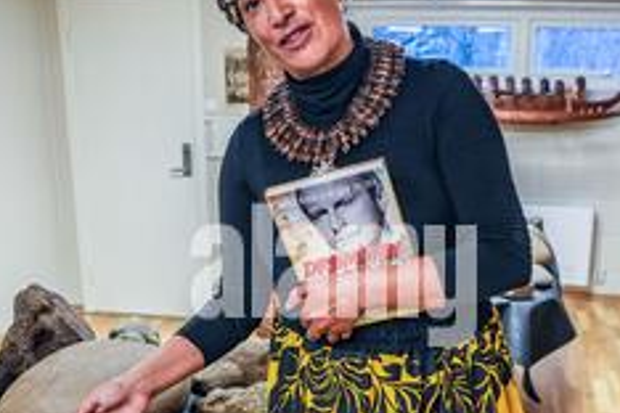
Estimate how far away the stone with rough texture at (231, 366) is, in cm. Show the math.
Endpoints: (195, 392), (269, 341)
Real size ≈ 18.5 cm
Size in the image = √((269 − 195)² + (392 − 341)²) = 90 px
Focal length ≈ 730 px
Depth = focal length × real size ÷ size in the image = 730 × 18.5 ÷ 90 = 150.1 cm
